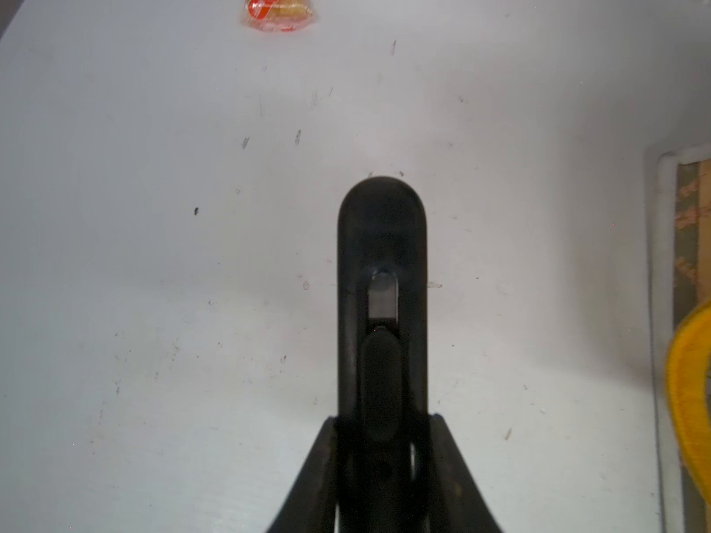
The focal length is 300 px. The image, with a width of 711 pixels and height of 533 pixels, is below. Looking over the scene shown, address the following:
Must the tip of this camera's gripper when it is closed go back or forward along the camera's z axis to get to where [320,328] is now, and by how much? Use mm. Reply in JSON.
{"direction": "forward", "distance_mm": 114}

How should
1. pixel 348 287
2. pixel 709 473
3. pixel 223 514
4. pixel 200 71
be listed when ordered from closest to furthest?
pixel 348 287
pixel 709 473
pixel 223 514
pixel 200 71

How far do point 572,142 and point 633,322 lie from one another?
14.5 cm

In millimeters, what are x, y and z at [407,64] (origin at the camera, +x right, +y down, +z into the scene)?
(45, -164, 253)

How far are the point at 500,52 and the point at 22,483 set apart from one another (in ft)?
1.47

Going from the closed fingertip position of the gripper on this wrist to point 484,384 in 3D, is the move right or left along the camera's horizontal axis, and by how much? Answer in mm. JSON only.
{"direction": "right", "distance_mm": 83}

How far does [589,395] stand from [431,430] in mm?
193

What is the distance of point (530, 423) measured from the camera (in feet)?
0.65

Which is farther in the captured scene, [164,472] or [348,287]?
[164,472]

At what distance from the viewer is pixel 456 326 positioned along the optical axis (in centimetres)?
21.0

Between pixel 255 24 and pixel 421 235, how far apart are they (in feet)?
0.88

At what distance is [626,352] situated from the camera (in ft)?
0.68

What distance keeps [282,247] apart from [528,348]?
190mm

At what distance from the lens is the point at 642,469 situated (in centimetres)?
19.4

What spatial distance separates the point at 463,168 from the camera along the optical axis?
0.23m

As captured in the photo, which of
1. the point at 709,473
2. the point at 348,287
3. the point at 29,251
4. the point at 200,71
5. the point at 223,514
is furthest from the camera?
the point at 200,71

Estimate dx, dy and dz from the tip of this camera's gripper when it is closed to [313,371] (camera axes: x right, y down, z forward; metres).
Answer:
(-0.035, 0.017, 0.109)

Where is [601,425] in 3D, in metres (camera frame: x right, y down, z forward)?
(0.173, 0.104, 0.199)

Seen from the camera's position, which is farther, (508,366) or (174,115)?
(174,115)

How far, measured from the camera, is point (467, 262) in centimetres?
22.0

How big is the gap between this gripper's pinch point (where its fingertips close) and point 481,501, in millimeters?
39

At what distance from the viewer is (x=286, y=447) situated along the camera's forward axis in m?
0.20

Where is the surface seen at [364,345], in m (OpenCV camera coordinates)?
(0.003, 0.020, 0.082)

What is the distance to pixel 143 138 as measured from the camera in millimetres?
234

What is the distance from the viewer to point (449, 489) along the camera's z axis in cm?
6.5

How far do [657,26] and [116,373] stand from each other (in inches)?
21.19
